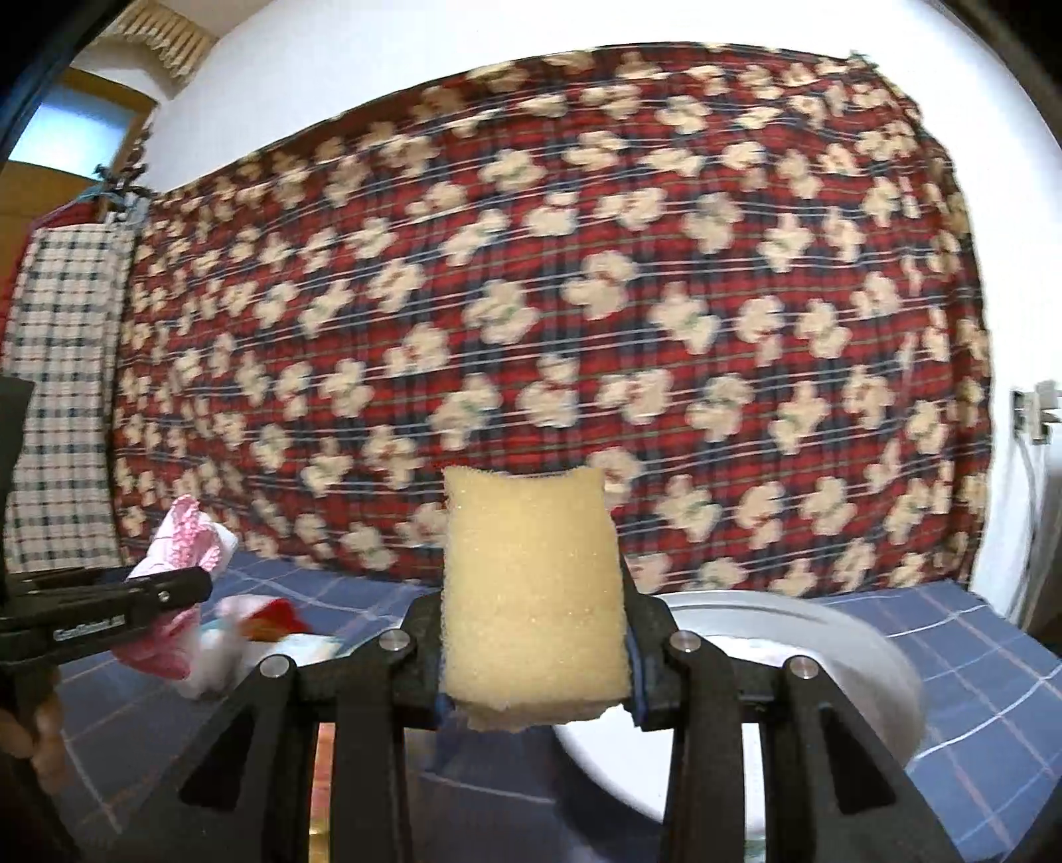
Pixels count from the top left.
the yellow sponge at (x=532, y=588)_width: 40 millimeters
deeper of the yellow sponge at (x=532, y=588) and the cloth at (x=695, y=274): The cloth
